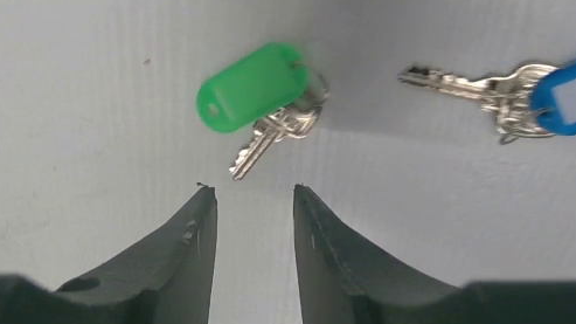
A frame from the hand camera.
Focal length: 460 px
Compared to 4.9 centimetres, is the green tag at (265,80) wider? No
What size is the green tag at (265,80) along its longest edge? 4.7 centimetres
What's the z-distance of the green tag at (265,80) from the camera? 16.8 centimetres
